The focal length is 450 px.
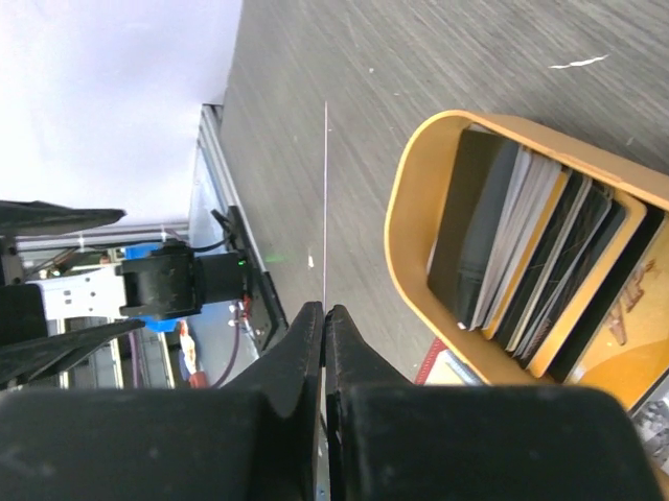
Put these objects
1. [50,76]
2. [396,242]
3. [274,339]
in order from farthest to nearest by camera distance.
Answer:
[50,76]
[274,339]
[396,242]

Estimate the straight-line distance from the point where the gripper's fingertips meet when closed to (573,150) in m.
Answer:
0.107

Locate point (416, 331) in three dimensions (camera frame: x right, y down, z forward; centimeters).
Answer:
(5.5, 5.5, 30.5)

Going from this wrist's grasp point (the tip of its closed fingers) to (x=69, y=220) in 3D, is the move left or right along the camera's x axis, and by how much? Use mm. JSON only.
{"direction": "left", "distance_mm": 144}

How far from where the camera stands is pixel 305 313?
12.9 cm

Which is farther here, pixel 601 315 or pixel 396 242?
pixel 396 242

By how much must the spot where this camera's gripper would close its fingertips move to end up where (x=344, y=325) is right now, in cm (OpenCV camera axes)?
(0.6, -0.1, -3.3)

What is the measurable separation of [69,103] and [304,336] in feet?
2.249

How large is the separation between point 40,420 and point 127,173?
32.50 inches

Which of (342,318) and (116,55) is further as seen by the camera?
(116,55)

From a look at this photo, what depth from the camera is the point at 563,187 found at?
0.173 m

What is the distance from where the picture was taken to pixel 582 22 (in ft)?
0.618

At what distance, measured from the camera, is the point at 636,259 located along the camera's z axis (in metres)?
0.163

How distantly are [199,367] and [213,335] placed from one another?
16.7 centimetres

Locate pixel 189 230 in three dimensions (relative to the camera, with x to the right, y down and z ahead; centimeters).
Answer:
(-29.6, -4.1, 92.4)

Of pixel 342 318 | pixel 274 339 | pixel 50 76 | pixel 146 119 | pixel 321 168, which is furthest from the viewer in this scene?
pixel 146 119

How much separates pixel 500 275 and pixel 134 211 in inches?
31.15

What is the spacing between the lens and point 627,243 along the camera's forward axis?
0.539 feet

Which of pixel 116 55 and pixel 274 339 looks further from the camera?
pixel 116 55

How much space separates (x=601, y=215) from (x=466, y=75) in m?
0.119

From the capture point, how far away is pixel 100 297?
20.03 inches

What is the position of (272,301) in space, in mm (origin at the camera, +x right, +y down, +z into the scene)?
(-74, 60, 537)

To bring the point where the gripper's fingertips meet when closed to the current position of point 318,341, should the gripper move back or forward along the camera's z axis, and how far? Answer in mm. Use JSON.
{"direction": "back", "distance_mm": 44}

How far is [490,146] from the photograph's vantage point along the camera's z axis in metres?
0.197

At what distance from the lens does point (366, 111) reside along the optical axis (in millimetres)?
333

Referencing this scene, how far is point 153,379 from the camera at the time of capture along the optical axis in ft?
12.402

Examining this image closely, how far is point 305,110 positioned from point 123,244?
588 millimetres
